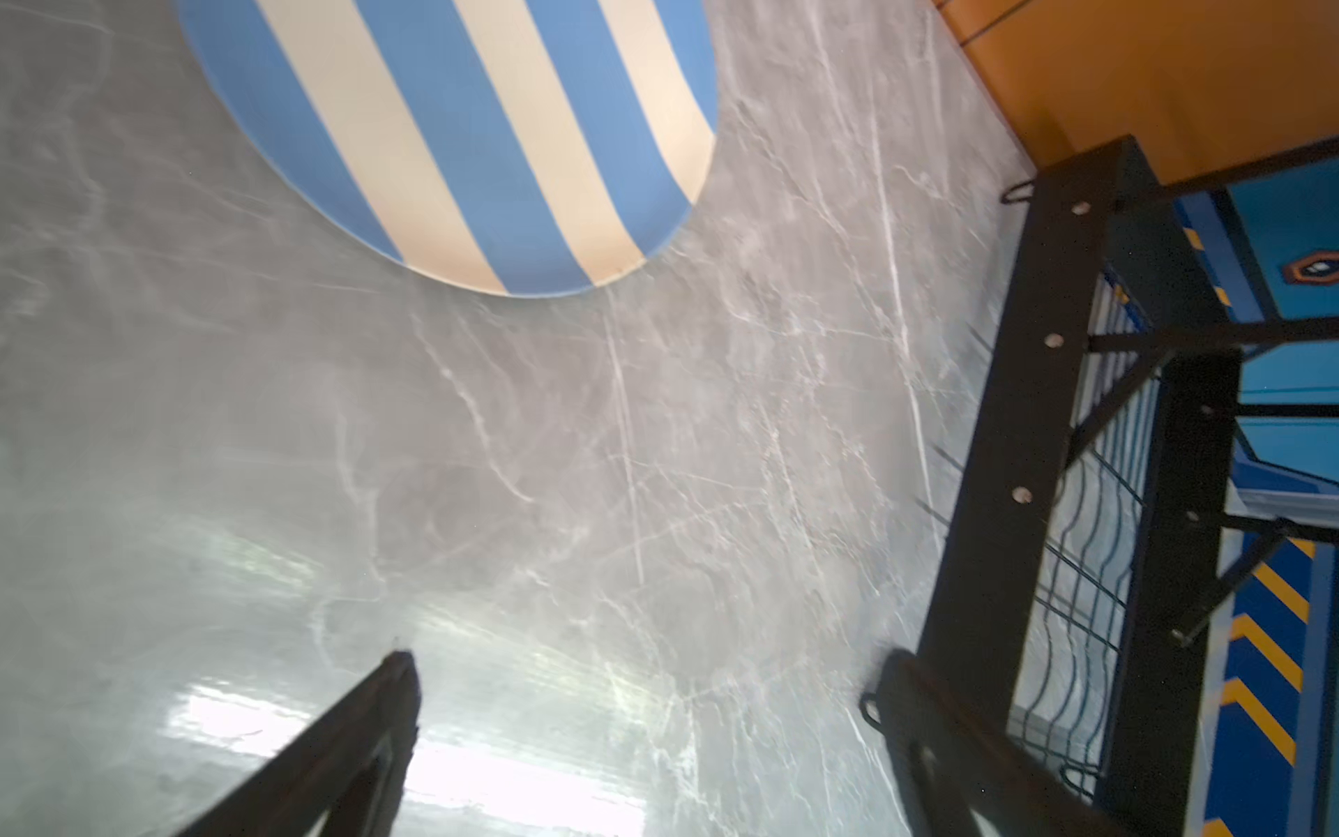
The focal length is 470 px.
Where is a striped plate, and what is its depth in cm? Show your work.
Position in the image: (499, 134)
Edge pixels: (259, 148), (713, 148)
Apparent span = 713 - 259 = 454 px
True span ≈ 18.0 cm
Depth = focal length * true span / apparent span = 470 * 18.0 / 454 = 18.6 cm
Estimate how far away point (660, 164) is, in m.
0.223
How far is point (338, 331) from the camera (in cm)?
16.9
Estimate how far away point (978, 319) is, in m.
0.349
